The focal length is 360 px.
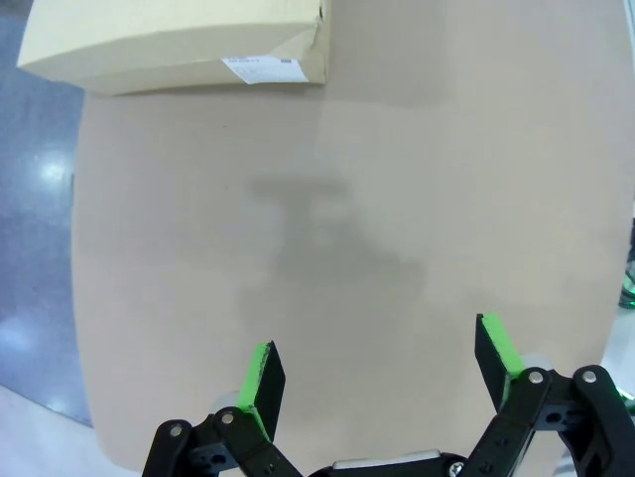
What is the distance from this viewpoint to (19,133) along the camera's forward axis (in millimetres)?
1200

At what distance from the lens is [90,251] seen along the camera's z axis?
0.314 metres

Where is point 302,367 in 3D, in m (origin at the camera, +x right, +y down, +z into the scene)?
(-0.016, 0.115, 0.325)

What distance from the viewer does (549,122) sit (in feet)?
0.937

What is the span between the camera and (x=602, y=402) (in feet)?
0.218

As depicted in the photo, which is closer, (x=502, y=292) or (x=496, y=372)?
(x=496, y=372)

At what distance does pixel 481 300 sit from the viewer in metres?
0.311

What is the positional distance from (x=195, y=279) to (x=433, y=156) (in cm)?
23.7

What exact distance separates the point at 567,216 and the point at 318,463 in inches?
14.34

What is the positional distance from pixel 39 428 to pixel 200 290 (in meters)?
2.129

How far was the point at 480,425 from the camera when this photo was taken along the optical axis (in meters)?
0.332

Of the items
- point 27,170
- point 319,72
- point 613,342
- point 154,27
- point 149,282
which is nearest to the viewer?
point 154,27

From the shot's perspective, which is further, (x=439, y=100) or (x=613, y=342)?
(x=613, y=342)

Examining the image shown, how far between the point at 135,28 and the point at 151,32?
12mm

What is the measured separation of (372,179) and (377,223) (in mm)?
37

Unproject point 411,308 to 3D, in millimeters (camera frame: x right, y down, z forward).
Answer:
(83, 58, 314)

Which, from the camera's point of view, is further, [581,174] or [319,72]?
[581,174]

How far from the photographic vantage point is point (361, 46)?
0.282 metres

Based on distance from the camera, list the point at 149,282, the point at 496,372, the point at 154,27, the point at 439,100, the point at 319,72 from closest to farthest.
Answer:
the point at 496,372
the point at 154,27
the point at 319,72
the point at 439,100
the point at 149,282

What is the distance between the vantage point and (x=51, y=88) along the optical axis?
1.170m

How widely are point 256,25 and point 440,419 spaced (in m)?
0.377

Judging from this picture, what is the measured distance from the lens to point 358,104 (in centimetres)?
29.0

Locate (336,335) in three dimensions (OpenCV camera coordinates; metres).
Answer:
(0.016, 0.082, 0.319)
